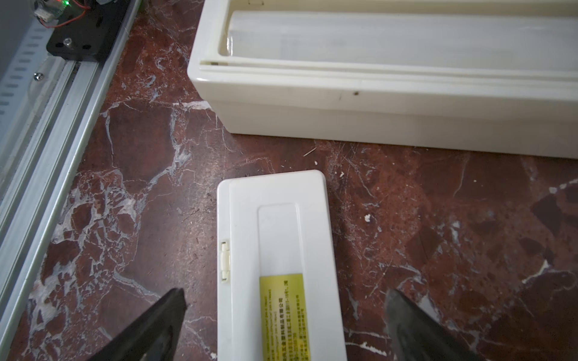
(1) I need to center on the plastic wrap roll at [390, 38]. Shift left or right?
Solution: right
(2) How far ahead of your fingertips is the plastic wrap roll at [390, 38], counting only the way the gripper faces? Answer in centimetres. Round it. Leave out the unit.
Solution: 10
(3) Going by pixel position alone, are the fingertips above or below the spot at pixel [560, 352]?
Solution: above
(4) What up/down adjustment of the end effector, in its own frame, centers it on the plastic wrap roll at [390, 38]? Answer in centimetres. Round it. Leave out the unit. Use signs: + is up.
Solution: 11
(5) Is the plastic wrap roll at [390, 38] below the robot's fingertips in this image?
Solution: no
